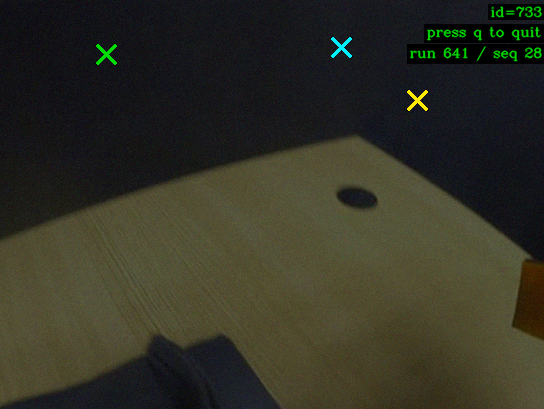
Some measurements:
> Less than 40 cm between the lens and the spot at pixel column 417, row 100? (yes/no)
no
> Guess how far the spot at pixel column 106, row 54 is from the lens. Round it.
40 cm
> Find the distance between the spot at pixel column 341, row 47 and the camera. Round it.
57 cm
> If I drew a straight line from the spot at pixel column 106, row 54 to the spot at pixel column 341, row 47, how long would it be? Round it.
32 cm
